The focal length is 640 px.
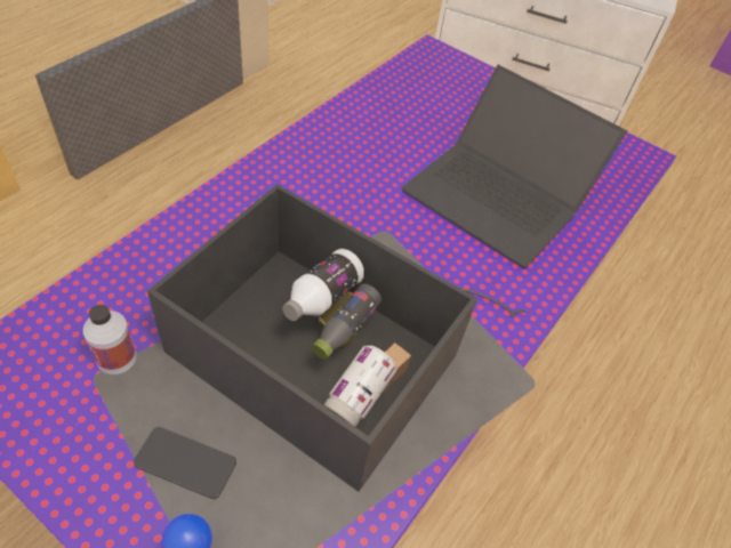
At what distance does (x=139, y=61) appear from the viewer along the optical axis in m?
2.111

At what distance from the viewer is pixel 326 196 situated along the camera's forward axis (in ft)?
4.409

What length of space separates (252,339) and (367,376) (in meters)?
0.243

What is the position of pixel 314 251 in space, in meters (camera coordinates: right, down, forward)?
(-0.092, -0.040, 1.161)

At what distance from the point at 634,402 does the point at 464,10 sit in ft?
4.115

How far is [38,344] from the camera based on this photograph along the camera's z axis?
106.2 centimetres

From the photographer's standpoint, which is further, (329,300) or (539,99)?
(539,99)

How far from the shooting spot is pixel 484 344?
1.146m

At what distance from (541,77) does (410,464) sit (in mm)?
1398

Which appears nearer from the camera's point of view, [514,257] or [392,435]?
[392,435]

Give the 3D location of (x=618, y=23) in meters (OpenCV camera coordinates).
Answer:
(0.696, -0.689, 1.757)

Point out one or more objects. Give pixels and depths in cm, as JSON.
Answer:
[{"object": "jar", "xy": [361, 385], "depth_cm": 96.1}, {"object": "bottle", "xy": [347, 320], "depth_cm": 100.3}, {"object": "laptop", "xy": [517, 167], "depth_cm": 141.4}]

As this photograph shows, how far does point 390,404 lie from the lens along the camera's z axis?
41.29 inches

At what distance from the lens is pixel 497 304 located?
120.3 centimetres

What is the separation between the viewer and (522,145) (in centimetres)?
140.3

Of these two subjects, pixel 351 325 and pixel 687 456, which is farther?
pixel 687 456

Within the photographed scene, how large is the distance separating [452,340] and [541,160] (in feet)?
1.913

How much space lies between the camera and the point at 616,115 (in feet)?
6.392
